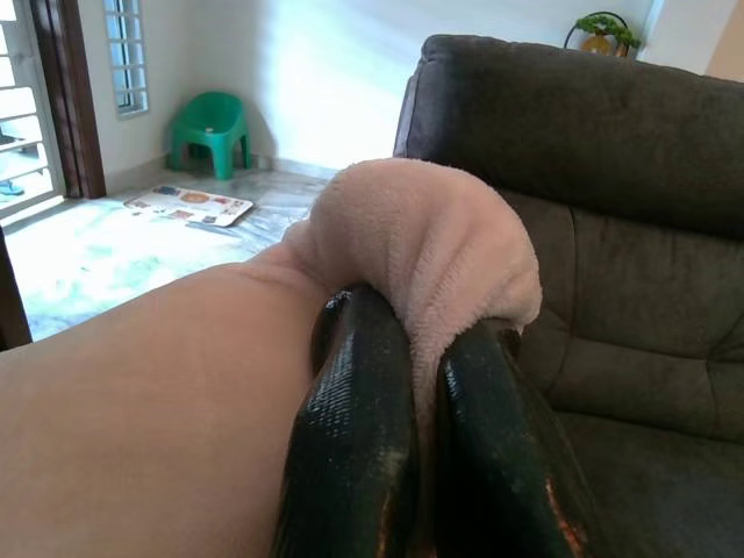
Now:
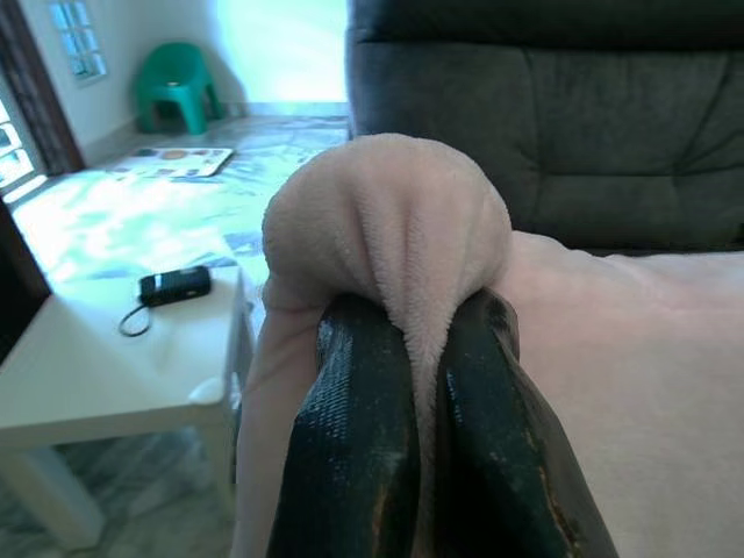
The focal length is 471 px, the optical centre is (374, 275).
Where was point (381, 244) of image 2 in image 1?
moved
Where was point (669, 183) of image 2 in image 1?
[702, 367]
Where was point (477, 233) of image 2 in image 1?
moved
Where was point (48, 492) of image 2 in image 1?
out of view
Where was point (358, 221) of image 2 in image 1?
moved
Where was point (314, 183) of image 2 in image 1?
moved
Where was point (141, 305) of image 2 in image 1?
hidden
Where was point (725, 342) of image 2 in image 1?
out of view
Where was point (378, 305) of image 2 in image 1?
on the gripper
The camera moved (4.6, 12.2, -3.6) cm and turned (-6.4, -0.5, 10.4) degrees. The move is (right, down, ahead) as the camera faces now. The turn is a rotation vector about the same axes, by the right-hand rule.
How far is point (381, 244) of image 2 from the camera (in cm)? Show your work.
In image 1: it moved, so can't triangulate
Estimated depth ≈ 7.6 cm
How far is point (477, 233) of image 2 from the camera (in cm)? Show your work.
In image 1: it moved, so can't triangulate
Estimated depth ≈ 8.6 cm
